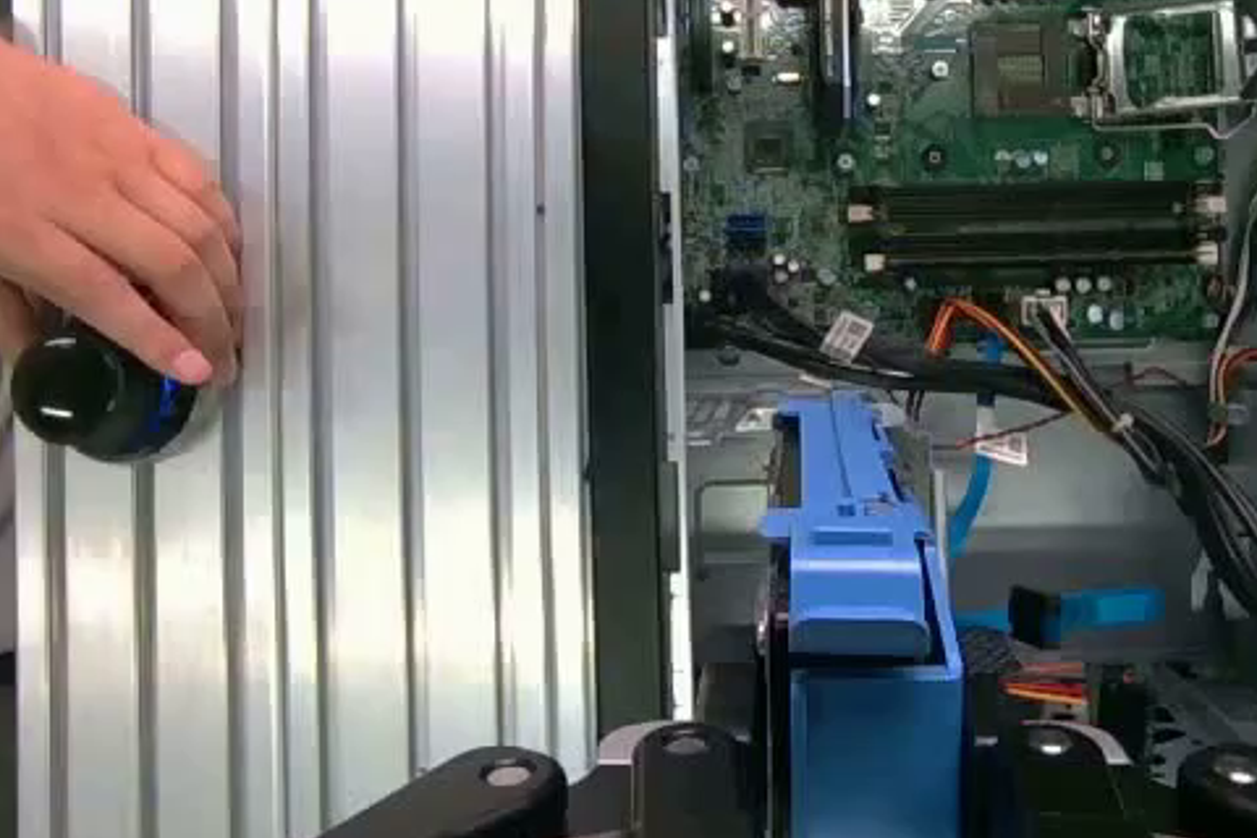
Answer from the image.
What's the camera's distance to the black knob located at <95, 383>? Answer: I'd say 40.8 cm.
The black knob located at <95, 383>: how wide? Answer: My estimate is 4.2 cm.
